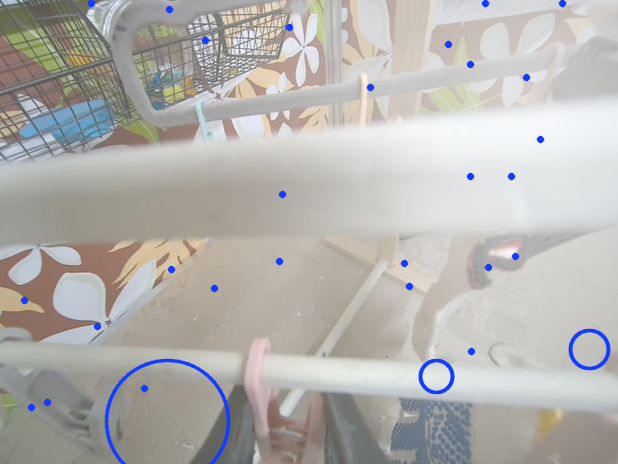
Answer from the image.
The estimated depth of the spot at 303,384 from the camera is 6.7 centimeters.
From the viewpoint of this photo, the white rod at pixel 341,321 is 36.9 centimeters away.
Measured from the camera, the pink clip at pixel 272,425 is 7.7 centimeters away.
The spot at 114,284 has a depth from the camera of 41.2 centimeters.
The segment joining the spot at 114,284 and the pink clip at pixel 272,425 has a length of 45.9 centimeters.
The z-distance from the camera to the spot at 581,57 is 14.9 centimeters.
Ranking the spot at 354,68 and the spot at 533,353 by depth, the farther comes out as the spot at 354,68.
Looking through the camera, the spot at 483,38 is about 52.0 centimeters away.
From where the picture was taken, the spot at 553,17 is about 45.6 centimeters away.
